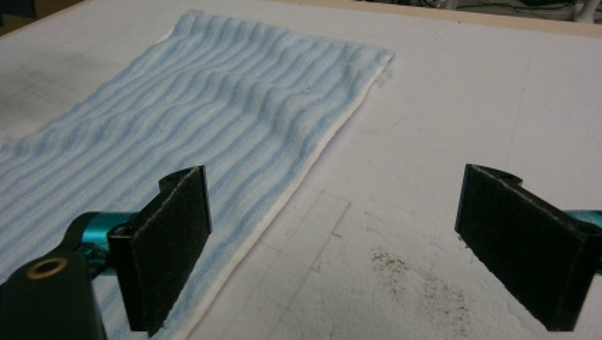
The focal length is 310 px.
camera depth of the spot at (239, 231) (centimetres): 18.4
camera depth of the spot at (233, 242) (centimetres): 17.9
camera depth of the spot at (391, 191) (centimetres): 19.0
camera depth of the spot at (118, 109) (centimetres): 29.2
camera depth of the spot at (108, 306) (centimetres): 16.1
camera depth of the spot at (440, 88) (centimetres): 25.2
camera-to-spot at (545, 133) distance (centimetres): 20.6
